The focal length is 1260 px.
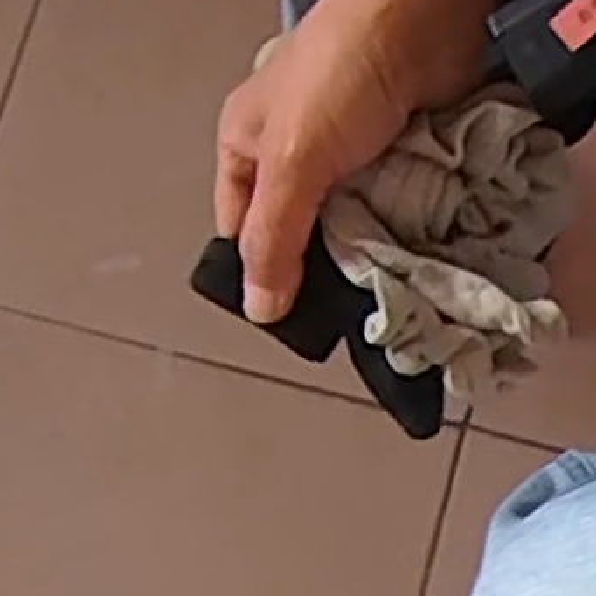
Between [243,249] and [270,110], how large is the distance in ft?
0.152

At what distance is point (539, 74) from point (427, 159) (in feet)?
0.169

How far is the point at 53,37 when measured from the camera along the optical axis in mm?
977

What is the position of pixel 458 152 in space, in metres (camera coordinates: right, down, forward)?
(0.052, -0.047, 0.413)

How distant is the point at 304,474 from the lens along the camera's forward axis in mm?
946

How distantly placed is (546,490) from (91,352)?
0.479 metres

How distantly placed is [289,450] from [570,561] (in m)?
0.558

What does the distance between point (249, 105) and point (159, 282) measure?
1.714 feet

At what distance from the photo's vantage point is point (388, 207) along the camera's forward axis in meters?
0.428

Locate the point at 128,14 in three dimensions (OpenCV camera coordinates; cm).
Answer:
(-12.9, -21.6, 99.5)

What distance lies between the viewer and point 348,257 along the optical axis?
0.424 m

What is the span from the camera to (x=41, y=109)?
3.208 feet

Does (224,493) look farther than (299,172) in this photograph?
Yes

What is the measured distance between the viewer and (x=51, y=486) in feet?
3.001

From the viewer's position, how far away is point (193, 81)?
102.1cm

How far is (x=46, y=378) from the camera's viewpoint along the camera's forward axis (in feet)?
2.985

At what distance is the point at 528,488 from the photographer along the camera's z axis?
505 millimetres

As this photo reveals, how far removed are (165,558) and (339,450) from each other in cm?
15.4

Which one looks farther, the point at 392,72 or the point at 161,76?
the point at 161,76

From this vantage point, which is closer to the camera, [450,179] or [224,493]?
[450,179]

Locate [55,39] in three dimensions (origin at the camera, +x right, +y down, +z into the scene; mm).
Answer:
(-182, -193, 978)
